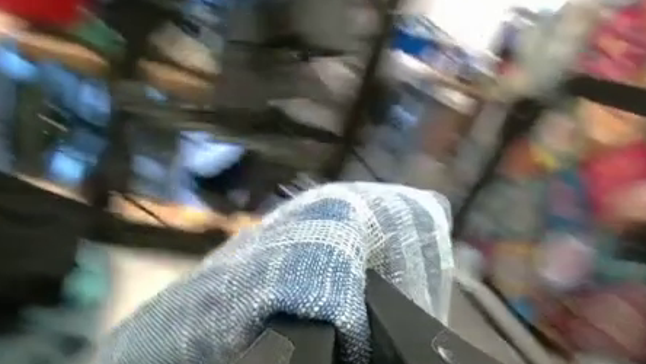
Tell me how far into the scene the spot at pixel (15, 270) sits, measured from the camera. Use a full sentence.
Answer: The distance from the camera to the spot at pixel (15, 270) is 45.3 centimeters.
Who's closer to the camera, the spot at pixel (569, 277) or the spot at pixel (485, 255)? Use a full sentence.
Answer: Looking at the spot at pixel (569, 277) and the spot at pixel (485, 255), the camera sits closer to the spot at pixel (569, 277).
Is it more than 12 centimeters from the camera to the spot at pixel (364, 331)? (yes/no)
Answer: No.
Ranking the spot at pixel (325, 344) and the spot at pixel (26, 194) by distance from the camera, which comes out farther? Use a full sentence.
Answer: Looking at the spot at pixel (325, 344) and the spot at pixel (26, 194), the one further back is the spot at pixel (26, 194).
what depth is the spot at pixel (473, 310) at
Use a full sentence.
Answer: The distance from the camera to the spot at pixel (473, 310) is 271.1 centimeters.
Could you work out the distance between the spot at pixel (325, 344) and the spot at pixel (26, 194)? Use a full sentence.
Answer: The segment joining the spot at pixel (325, 344) and the spot at pixel (26, 194) has a length of 63.8 centimeters.
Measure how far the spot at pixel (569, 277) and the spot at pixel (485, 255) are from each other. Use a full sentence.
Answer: The estimated distance from the spot at pixel (485, 255) to the spot at pixel (569, 277) is 61.1 centimeters.
